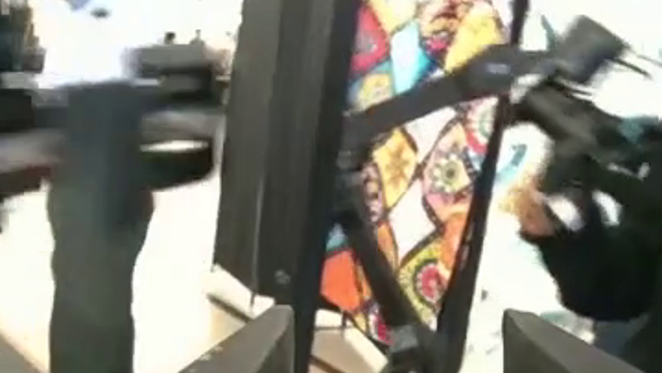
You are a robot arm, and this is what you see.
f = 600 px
What's the camera's distance to point (301, 141)? Use meters. Reply in plain English. It's 0.580 m away.
Do you think point (334, 78) or point (543, 372) is closer to the camera? Reply in plain English. Should be point (543, 372).
how much further back is point (314, 87) compared to point (539, 344)
Use meters. Reply in plain English. I'd say 0.473 m.
I'd like the distance from the camera to point (319, 65). Use meters. Reply in plain English. 0.548 m, roughly.
depth of point (332, 176)
Use meters. Reply in plain English. I'd say 0.574 m.
Any idea how far point (301, 141) is from point (319, 65)? Use meters. Reply in plain English. I get 0.075 m.
